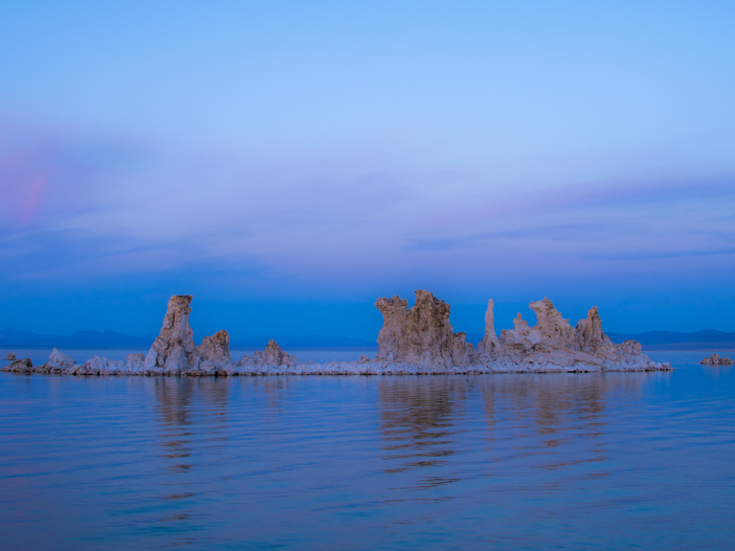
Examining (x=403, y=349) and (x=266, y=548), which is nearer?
(x=266, y=548)

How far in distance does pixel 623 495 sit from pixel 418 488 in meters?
3.12

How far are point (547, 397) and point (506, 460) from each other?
19244mm

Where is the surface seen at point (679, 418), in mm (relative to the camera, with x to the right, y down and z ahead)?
(9963, 4595, 24387)

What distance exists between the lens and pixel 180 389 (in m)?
38.4

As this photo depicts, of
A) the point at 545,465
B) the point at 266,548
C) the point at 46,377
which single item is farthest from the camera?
the point at 46,377

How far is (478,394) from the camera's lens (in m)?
34.9

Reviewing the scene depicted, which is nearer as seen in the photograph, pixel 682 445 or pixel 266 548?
pixel 266 548

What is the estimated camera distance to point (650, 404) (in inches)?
1195

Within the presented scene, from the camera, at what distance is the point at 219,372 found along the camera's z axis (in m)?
55.5

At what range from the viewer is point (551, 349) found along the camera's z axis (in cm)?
6938

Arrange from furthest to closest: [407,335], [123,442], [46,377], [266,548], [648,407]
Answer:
[407,335] → [46,377] → [648,407] → [123,442] → [266,548]

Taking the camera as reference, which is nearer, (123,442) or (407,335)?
(123,442)

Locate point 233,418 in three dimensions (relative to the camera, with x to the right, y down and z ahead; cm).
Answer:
(-430, 458, 2346)

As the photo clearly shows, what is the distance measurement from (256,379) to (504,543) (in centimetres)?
4453

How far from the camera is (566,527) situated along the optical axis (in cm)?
967

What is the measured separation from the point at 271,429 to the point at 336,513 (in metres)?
10.7

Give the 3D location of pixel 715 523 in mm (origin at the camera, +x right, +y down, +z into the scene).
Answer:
(4572, 3275, 10048)

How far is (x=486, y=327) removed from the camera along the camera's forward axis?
7054cm

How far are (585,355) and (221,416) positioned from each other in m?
52.6

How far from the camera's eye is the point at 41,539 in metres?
8.75

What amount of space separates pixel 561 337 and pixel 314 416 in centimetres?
5017

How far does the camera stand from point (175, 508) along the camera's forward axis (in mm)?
10401
